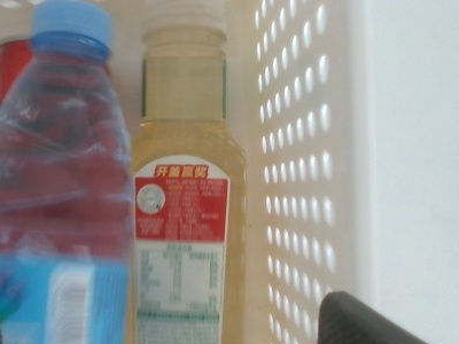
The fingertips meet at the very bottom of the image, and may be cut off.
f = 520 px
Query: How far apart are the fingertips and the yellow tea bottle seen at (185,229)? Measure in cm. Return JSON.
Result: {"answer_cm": 11.1}
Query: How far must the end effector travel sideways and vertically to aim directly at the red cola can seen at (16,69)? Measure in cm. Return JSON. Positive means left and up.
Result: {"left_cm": 6.0, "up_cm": 4.3}
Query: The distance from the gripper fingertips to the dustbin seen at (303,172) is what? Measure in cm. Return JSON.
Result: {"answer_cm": 12.4}
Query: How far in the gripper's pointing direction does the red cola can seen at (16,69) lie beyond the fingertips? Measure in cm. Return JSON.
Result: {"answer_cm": 12.8}
